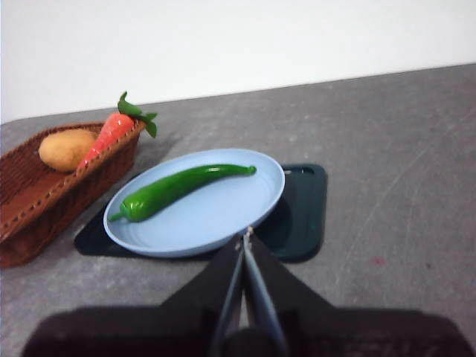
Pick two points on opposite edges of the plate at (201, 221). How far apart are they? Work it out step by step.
Actual size ≈ 18.9 cm
Opposite edges: (106, 230), (283, 177)
Size in pixels = √((283 - 106)² + (230 - 177)²) = 185 px
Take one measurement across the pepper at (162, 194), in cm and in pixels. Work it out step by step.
Actual size ≈ 15.3 cm
Opposite edges: (109, 217), (233, 165)
Size in pixels = √((233 - 109)² + (217 - 165)²) = 134 px
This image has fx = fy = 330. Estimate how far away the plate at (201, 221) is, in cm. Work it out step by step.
Depth = focal length × actual size / size in pixels = 330 × 18.9 / 185 = 33.7 cm
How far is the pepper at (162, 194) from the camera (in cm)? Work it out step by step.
Depth = focal length × actual size / size in pixels = 330 × 15.3 / 134 = 37.7 cm
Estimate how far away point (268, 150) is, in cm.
48.4
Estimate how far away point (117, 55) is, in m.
0.750
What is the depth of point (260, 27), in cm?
66.6
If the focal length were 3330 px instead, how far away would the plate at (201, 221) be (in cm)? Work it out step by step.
Depth = focal length × actual size / size in pixels = 3330 × 18.9 / 185 = 340.2 cm
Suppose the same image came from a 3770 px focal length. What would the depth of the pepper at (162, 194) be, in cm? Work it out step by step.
Depth = focal length × actual size / size in pixels = 3770 × 15.3 / 134 = 430.5 cm
